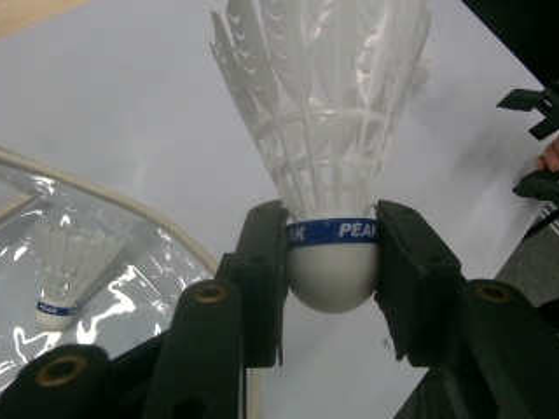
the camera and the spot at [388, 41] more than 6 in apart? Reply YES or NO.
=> NO.
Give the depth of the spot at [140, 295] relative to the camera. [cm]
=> Roughly 32.0 cm.
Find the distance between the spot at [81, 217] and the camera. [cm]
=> I'd estimate 32.5 cm.
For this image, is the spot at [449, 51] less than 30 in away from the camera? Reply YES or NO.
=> YES.
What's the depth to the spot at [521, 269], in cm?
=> Estimated at 127.0 cm.
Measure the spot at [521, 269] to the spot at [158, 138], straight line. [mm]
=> Roughly 1343 mm.
